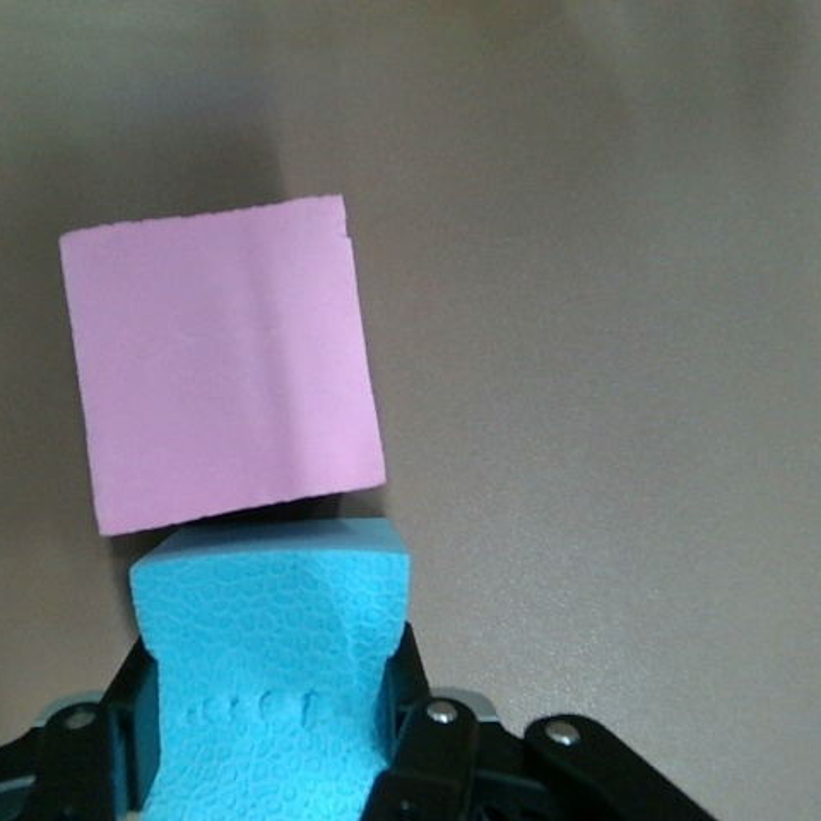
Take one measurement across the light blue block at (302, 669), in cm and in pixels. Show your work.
Physical size ≈ 4.4 cm
Endpoints: (159, 669), (382, 669)
Size in pixels = 382 - 159 = 223 px
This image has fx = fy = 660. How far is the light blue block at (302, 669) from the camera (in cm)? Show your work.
Depth = focal length * physical size / size in pixels = 660 * 4.4 / 223 = 13.0 cm
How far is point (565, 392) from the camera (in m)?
0.197
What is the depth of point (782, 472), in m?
0.194
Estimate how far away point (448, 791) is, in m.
0.088
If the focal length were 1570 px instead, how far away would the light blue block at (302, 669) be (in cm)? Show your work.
Depth = focal length * physical size / size in pixels = 1570 * 4.4 / 223 = 31.0 cm
